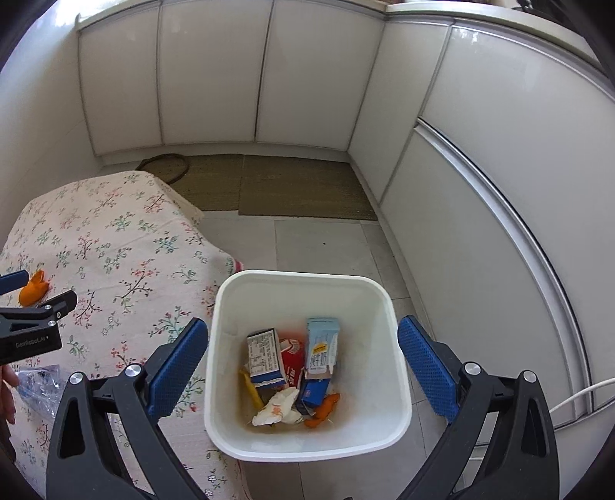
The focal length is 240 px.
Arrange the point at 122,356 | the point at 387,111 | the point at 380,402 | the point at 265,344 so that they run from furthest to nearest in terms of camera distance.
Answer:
the point at 387,111, the point at 265,344, the point at 380,402, the point at 122,356

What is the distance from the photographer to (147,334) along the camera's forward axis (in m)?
0.22

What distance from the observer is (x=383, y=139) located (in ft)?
2.21

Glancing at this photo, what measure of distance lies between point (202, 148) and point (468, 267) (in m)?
1.03

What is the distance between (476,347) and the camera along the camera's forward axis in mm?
336

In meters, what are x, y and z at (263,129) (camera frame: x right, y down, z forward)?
(-0.156, -0.502, 0.850)

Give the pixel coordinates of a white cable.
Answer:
[576,395]

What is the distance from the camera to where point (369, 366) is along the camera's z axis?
0.31 meters

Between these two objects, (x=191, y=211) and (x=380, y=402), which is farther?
(x=191, y=211)

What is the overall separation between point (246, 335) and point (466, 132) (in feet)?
1.90

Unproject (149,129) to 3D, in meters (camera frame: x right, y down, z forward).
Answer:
(-0.631, -0.517, 0.726)

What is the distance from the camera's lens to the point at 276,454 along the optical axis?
166 millimetres

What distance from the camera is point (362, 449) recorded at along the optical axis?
0.570 feet

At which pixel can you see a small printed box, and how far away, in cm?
(264,356), 37.7 cm

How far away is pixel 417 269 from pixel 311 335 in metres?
0.34

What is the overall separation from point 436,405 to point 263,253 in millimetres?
615

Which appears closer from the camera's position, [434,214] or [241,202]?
[434,214]

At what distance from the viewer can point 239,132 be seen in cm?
84.1

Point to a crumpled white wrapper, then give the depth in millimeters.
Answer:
[277, 410], 319 millimeters

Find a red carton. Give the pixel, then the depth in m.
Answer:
(291, 362), 0.404 m

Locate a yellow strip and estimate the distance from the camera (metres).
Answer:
(252, 390), 0.343 metres

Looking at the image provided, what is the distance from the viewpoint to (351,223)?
2.601 feet

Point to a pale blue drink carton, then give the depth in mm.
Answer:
(322, 346), 376 mm
